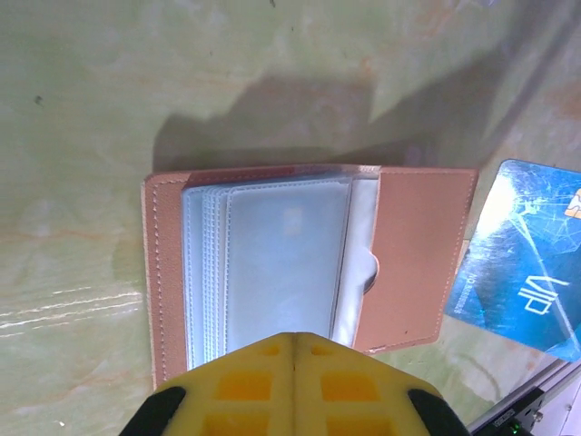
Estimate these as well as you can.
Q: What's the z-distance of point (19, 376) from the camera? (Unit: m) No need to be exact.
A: Roughly 0.11 m.
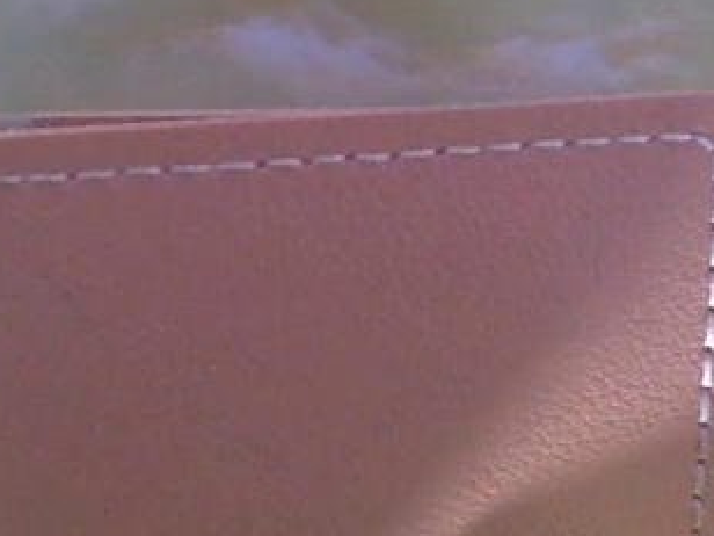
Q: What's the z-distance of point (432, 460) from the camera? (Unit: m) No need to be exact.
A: Roughly 0.06 m.
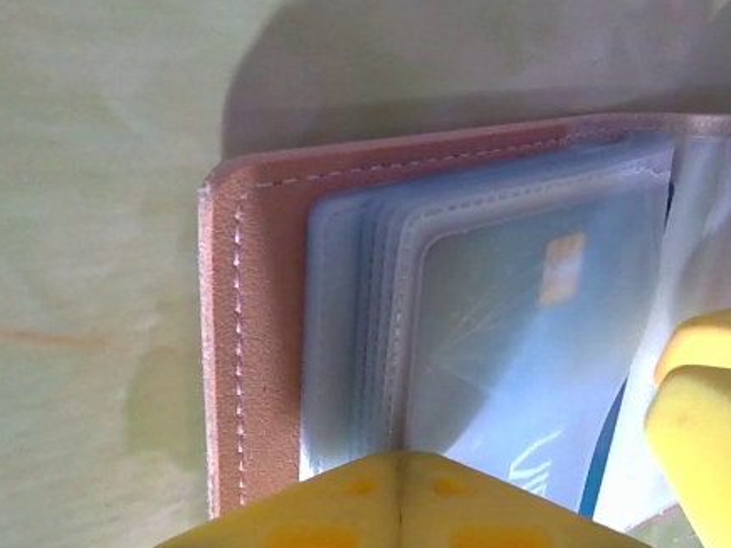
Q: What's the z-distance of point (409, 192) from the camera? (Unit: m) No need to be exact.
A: Roughly 0.08 m.
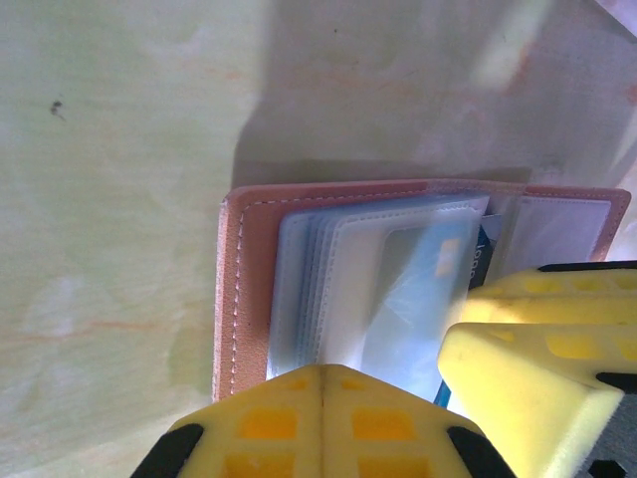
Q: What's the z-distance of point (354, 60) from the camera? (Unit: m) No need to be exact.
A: Roughly 0.08 m.
